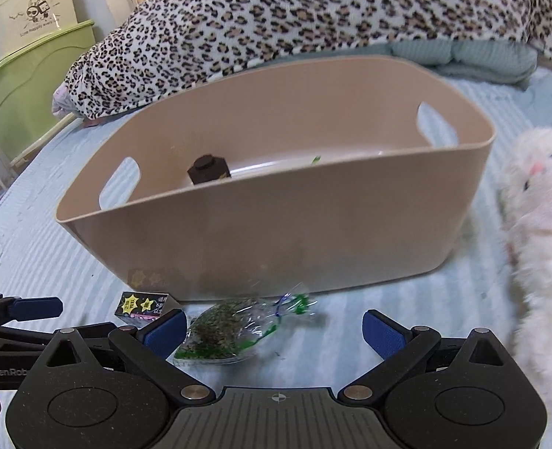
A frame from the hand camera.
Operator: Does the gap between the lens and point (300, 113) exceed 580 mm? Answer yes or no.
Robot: no
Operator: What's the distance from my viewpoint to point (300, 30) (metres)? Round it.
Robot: 0.45 m
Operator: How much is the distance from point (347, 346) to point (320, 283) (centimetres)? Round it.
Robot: 4 cm
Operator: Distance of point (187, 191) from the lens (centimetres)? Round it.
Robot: 11 cm
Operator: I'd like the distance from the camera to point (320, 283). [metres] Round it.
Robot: 0.17 m
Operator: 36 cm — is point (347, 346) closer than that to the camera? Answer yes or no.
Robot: yes
